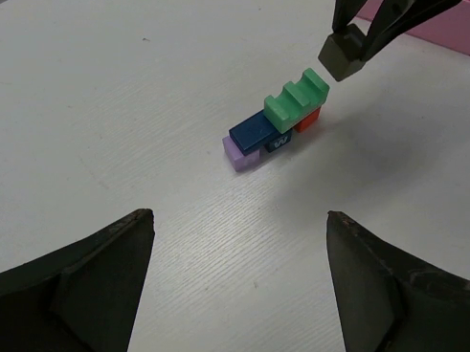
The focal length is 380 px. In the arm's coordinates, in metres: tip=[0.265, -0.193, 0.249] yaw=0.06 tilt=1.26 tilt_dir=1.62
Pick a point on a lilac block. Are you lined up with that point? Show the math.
Lilac block: at (240, 161)
Spot straight below the gripper: (245, 283)
Error right in the picture ≈ -0.005 m
Error up in the picture ≈ 0.120 m
Picture right, in the arm's axes = (cos(yaw), sin(yaw)) = (cos(0.06), sin(0.06)) = (0.998, 0.060)
Picture up, in the arm's axes = (-sin(yaw), cos(yaw)) = (-0.060, 0.998)
Move = error right · picture right + error up · picture up = -0.005 · (0.998, 0.060) + 0.120 · (-0.060, 0.998) = (-0.012, 0.119) m
New position = tip + move = (0.265, -0.193) + (-0.012, 0.119) = (0.253, -0.074) m
Length of the move = √((-0.012)² + 0.119²) = 0.120 m
Lined up (within 0.02 m)? 0.120 ≥ 0.02, so no
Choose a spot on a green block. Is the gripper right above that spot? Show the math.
Green block: at (302, 97)
Spot straight below the gripper: (245, 283)
Error right in the picture ≈ 0.054 m
Error up in the picture ≈ 0.163 m
Picture right, in the arm's axes = (cos(yaw), sin(yaw)) = (cos(0.06), sin(0.06)) = (0.998, 0.060)
Picture up, in the arm's axes = (-sin(yaw), cos(yaw)) = (-0.060, 0.998)
Move = error right · picture right + error up · picture up = 0.054 · (0.998, 0.060) + 0.163 · (-0.060, 0.998) = (0.044, 0.166) m
New position = tip + move = (0.265, -0.193) + (0.044, 0.166) = (0.309, -0.027) m
Length of the move = √(0.044² + 0.166²) = 0.172 m
Lined up (within 0.02 m)? 0.172 ≥ 0.02, so no
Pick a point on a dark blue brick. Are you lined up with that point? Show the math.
Dark blue brick: at (255, 132)
Spot straight below the gripper: (245, 283)
Error right in the picture ≈ 0.010 m
Error up in the picture ≈ 0.142 m
Picture right, in the arm's axes = (cos(yaw), sin(yaw)) = (cos(0.06), sin(0.06)) = (0.998, 0.060)
Picture up, in the arm's axes = (-sin(yaw), cos(yaw)) = (-0.060, 0.998)
Move = error right · picture right + error up · picture up = 0.010 · (0.998, 0.060) + 0.142 · (-0.060, 0.998) = (0.001, 0.142) m
New position = tip + move = (0.265, -0.193) + (0.001, 0.142) = (0.266, -0.051) m
Length of the move = √(0.001² + 0.142²) = 0.142 m
Lined up (within 0.02 m)? 0.142 ≥ 0.02, so no
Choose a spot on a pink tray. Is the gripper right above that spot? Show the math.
Pink tray: at (465, 29)
Spot straight below the gripper: (245, 283)
Error right in the picture ≈ 0.250 m
Error up in the picture ≈ 0.274 m
Picture right, in the arm's axes = (cos(yaw), sin(yaw)) = (cos(0.06), sin(0.06)) = (0.998, 0.060)
Picture up, in the arm's axes = (-sin(yaw), cos(yaw)) = (-0.060, 0.998)
Move = error right · picture right + error up · picture up = 0.250 · (0.998, 0.060) + 0.274 · (-0.060, 0.998) = (0.233, 0.288) m
New position = tip + move = (0.265, -0.193) + (0.233, 0.288) = (0.498, 0.095) m
Length of the move = √(0.233² + 0.288²) = 0.370 m
Lined up (within 0.02 m)? 0.370 ≥ 0.02, so no
